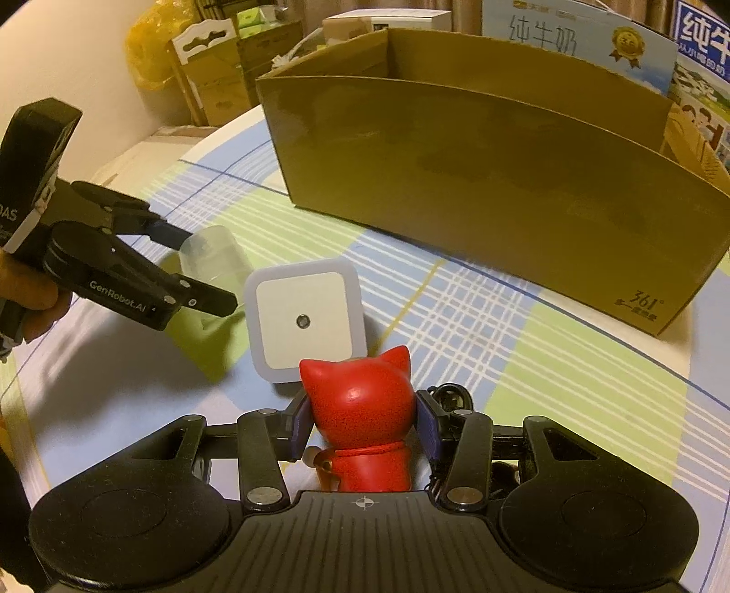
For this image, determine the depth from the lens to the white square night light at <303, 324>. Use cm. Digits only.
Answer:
18.0
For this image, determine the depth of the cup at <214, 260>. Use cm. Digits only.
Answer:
23.6
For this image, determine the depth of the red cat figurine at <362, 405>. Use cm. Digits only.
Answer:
11.5
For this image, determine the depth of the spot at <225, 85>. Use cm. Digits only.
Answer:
91.1
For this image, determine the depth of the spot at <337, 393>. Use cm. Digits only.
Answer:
11.8
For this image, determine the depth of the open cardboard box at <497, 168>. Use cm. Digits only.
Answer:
17.0
